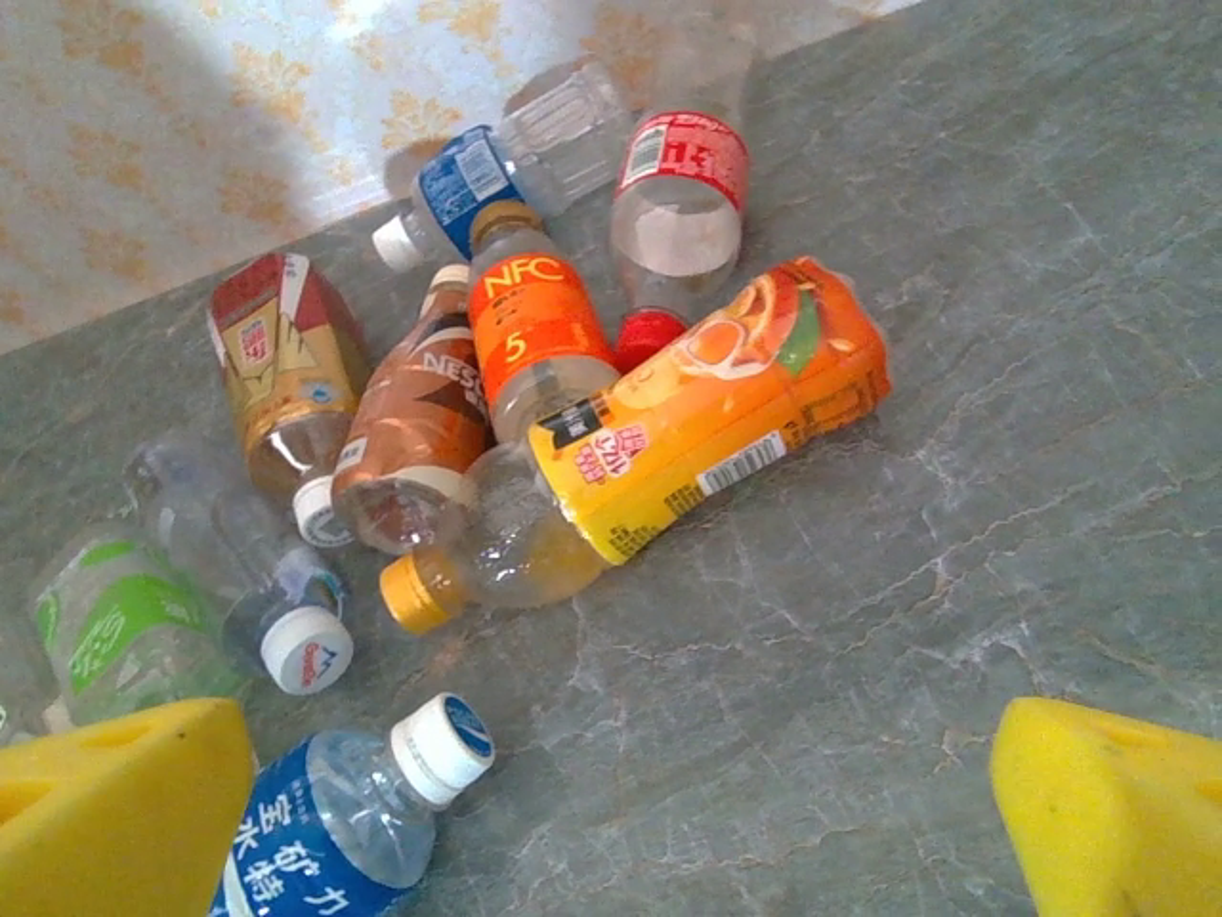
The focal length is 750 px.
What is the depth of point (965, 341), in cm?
29.8
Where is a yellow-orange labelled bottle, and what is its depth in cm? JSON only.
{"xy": [697, 430], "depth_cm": 25.8}
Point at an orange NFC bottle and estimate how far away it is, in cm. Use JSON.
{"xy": [526, 325], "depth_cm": 30.8}
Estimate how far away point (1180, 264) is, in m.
0.280
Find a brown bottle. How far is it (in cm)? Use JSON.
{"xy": [411, 421], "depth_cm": 30.6}
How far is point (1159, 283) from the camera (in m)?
0.279
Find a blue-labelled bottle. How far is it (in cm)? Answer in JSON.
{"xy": [325, 841], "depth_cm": 22.2}
